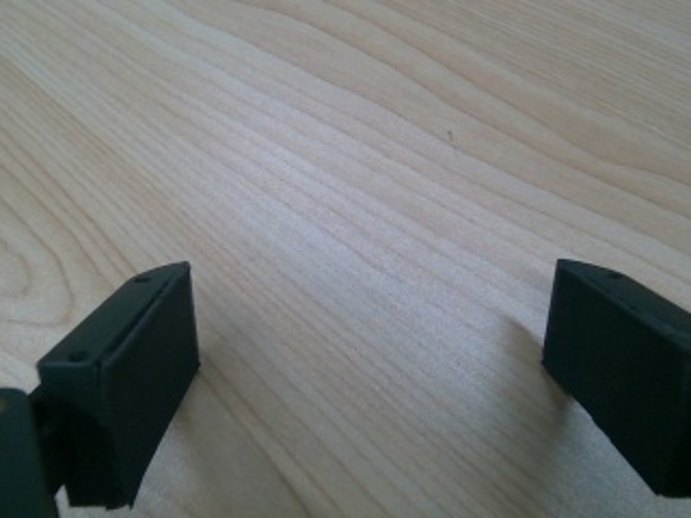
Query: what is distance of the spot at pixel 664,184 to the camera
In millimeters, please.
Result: 130 mm
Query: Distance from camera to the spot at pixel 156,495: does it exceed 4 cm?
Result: Yes
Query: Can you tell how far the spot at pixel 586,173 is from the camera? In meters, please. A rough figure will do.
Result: 0.13 m
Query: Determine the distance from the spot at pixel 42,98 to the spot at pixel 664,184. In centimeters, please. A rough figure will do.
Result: 18 cm
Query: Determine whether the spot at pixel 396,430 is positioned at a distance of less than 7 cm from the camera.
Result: No
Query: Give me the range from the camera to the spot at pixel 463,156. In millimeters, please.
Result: 133 mm
